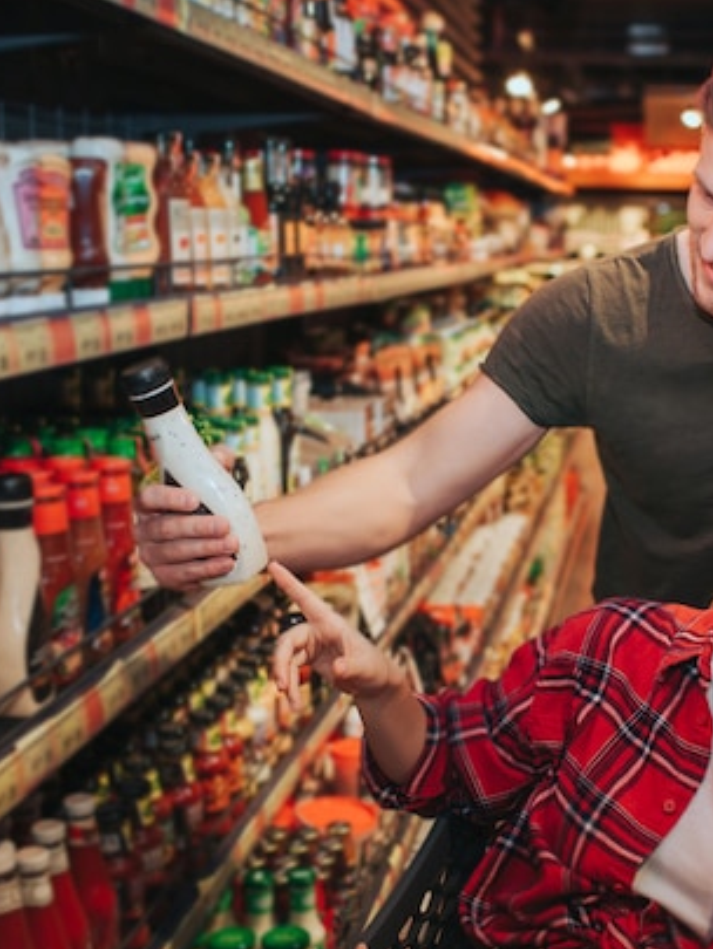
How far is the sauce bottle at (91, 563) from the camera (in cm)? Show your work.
Opposite edges: (80, 468), (99, 650)
Real span ≈ 25.5 cm
Apparent span = sqrt((99 - 80)^2 + (650 - 468)^2) = 183 px
Focal length ≈ 1310 px
Depth = focal length * real span / apparent span = 1310 * 25.5 / 183 = 182.5 cm
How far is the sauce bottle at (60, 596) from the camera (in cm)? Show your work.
Opposite edges: (49, 481), (68, 683)
Real span ≈ 26.9 cm
Apparent span = sqrt((68 - 49)^2 + (683 - 481)^2) = 203 px
Depth = focal length * real span / apparent span = 1310 * 26.9 / 203 = 173.6 cm
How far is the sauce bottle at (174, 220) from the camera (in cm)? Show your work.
Opposite edges: (171, 133), (179, 290)
Real span ≈ 26.3 cm
Apparent span = sqrt((179 - 171)^2 + (290 - 133)^2) = 157 px
Depth = focal length * real span / apparent span = 1310 * 26.3 / 157 = 219.4 cm
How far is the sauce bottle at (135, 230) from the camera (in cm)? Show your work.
Opposite edges: (133, 141), (136, 298)
Real span ≈ 23.8 cm
Apparent span = sqrt((136 - 133)^2 + (298 - 141)^2) = 157 px
Depth = focal length * real span / apparent span = 1310 * 23.8 / 157 = 198.6 cm
